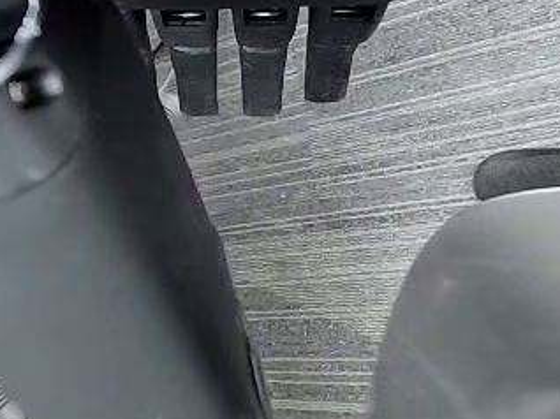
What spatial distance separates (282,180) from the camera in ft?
2.247

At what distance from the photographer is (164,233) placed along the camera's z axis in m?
0.066

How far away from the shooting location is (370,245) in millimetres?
650

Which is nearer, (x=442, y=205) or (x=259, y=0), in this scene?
(x=259, y=0)

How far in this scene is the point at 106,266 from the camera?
0.060 metres

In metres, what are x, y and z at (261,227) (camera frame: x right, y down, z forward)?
(-0.026, 0.024, 0.702)

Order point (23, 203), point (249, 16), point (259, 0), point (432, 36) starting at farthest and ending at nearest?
1. point (432, 36)
2. point (249, 16)
3. point (259, 0)
4. point (23, 203)

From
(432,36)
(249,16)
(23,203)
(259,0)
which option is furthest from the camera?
(432,36)

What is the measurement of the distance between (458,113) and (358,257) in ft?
0.659

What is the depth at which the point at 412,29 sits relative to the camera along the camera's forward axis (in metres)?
0.606

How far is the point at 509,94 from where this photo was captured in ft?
1.889

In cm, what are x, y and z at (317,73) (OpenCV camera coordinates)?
(1.1, -4.0, 15.6)

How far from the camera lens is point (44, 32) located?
4.8 cm

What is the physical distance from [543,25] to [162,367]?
23.63 inches

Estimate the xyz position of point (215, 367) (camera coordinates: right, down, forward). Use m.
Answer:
(-0.009, 0.023, 0.079)

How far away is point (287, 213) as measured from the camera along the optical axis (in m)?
0.686

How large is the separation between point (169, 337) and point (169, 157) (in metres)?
0.023

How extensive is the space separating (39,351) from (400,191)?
591mm

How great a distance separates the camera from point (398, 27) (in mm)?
612

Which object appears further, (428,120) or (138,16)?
(428,120)

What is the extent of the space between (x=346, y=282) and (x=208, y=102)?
1.714 ft
